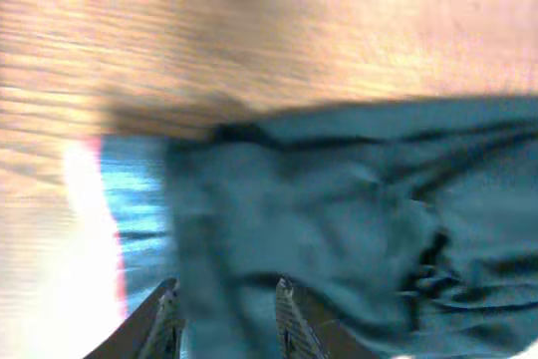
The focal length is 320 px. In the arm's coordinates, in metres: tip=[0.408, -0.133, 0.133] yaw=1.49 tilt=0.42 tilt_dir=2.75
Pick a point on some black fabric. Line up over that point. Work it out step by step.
Black fabric: pixel (375, 200)
Where the gripper would land: (202, 215)
Error right in the picture ≈ 0.135 m
Error up in the picture ≈ 0.010 m
Picture right, in the arm's axes = (cos(yaw), sin(yaw)) = (cos(1.49), sin(1.49)) = (0.081, 0.997)
Picture up, in the arm's axes = (-sin(yaw), cos(yaw)) = (-0.997, 0.081)
Move = error right * picture right + error up * picture up = 0.135 * (0.081, 0.997) + 0.010 * (-0.997, 0.081) = (0.001, 0.135) m
Target = tip + move = (0.408, -0.133) + (0.001, 0.135) = (0.409, 0.002) m
Distance to move = sqrt(0.001^2 + 0.135^2) = 0.135 m
Lined up already (within 0.02 m)? 0.135 >= 0.02, so no
